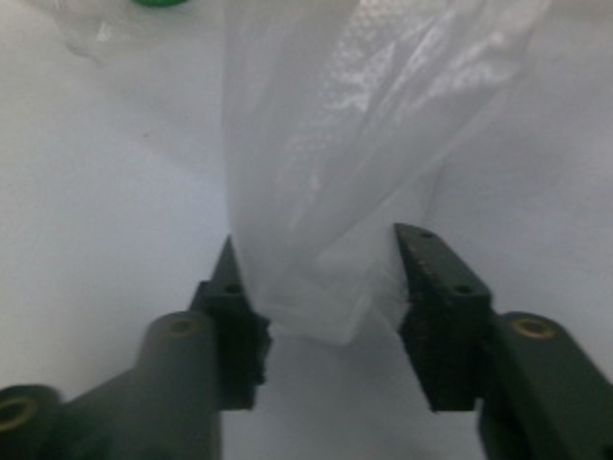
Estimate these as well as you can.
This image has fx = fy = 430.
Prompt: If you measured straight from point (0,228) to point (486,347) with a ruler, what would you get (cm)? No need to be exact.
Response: 15

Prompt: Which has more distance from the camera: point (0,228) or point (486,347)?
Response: point (0,228)

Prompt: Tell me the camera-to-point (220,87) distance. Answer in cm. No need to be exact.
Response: 16

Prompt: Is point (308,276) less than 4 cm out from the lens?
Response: No.

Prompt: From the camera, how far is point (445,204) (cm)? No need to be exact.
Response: 14

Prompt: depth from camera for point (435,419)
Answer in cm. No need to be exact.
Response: 11

